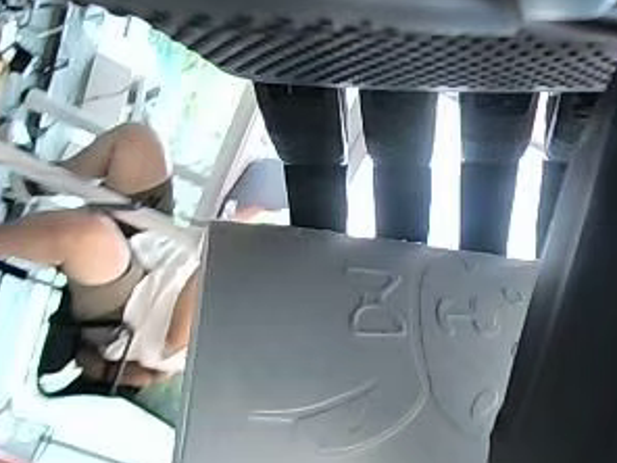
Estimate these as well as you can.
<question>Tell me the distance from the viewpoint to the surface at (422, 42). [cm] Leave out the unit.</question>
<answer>7.4</answer>
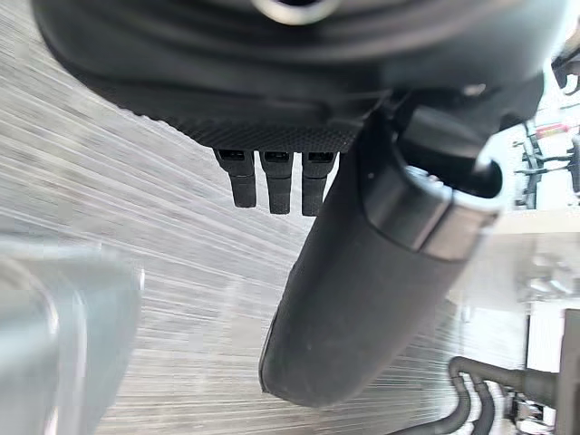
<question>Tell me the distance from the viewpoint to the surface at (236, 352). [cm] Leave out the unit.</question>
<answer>68.5</answer>
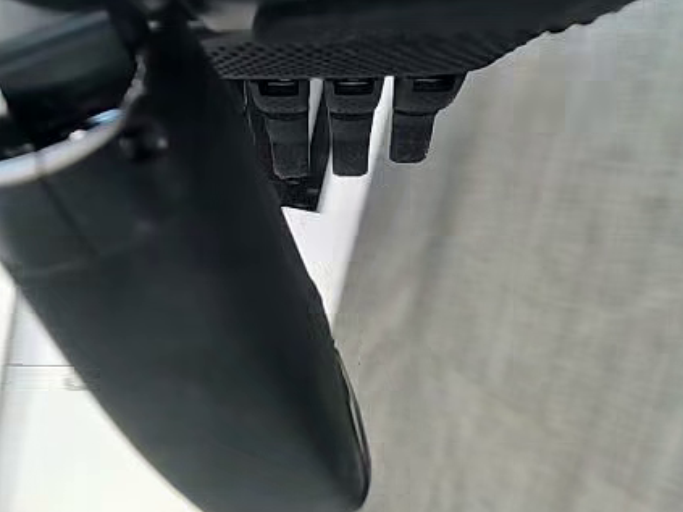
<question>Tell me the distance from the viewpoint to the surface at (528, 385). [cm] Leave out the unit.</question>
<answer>77.4</answer>
